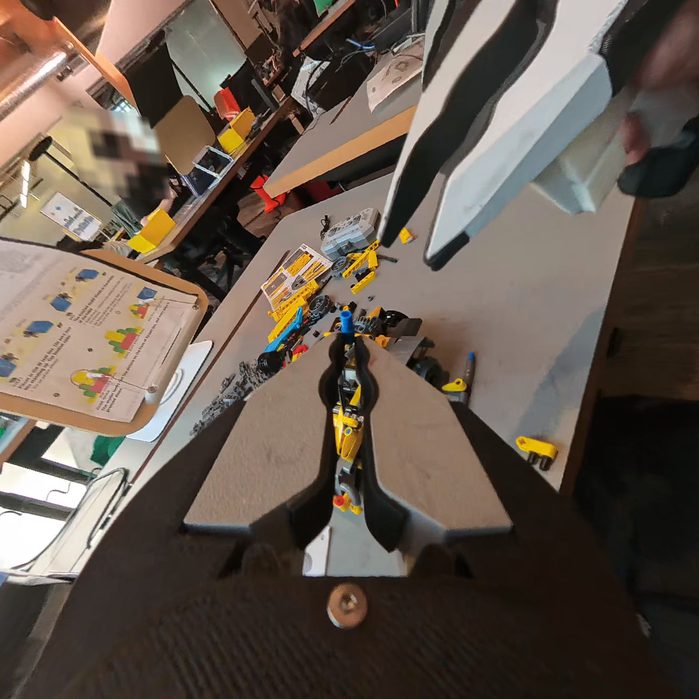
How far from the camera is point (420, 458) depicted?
7.7cm

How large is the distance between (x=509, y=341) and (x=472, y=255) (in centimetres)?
13.6

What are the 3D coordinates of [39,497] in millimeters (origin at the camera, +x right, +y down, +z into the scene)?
(-1696, 818, 1807)

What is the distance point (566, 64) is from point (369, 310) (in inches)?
13.65

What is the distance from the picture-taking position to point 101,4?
476.9 cm

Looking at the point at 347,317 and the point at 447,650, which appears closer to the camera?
the point at 447,650

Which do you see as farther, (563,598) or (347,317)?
(347,317)

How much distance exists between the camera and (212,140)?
198.0cm

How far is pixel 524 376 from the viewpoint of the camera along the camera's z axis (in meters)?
0.263

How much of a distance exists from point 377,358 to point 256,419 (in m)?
0.045

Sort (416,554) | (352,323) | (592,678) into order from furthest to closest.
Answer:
(352,323)
(416,554)
(592,678)

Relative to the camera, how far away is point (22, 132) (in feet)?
17.099

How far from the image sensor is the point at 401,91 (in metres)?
0.623

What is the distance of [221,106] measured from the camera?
450.0cm

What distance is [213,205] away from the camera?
1.965 m

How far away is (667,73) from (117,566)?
199 millimetres

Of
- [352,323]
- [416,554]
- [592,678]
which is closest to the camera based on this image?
[592,678]

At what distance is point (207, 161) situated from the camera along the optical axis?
6.497 feet

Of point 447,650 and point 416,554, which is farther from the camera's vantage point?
point 416,554

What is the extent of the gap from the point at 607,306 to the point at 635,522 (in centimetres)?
17.8

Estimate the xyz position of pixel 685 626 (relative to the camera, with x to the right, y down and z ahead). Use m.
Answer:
(0.218, 0.181, 0.207)

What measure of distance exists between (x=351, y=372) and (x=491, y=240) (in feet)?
0.747

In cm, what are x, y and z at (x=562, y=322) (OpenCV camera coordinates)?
(17.0, -2.0, 27.1)
